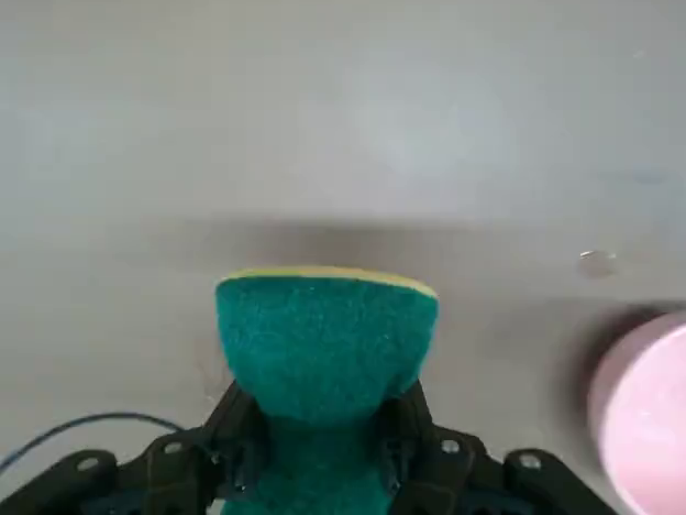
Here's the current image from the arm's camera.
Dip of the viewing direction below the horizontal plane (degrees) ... 80
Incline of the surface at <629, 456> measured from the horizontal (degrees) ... 22
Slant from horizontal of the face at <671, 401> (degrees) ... 0
